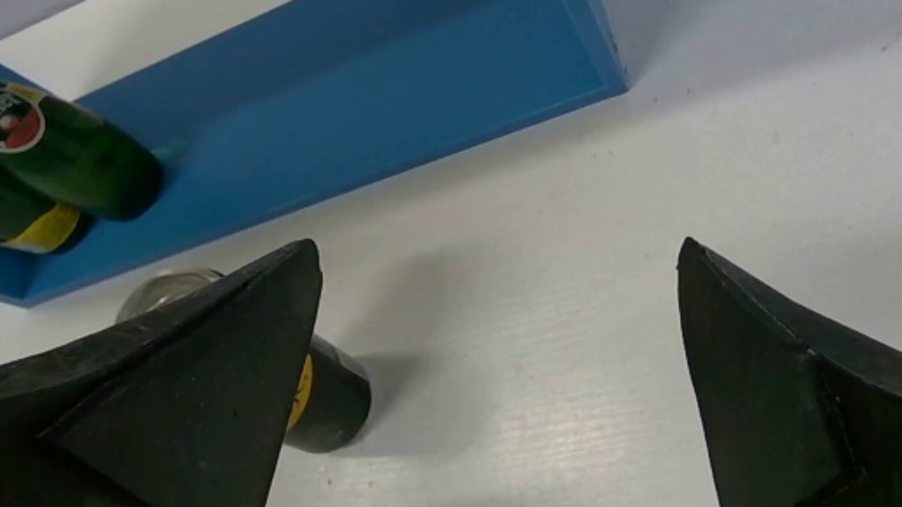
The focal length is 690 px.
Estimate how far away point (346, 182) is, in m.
0.47
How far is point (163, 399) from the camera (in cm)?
8.6
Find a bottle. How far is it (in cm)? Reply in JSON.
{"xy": [74, 157], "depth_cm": 47.0}
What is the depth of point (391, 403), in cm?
39.1
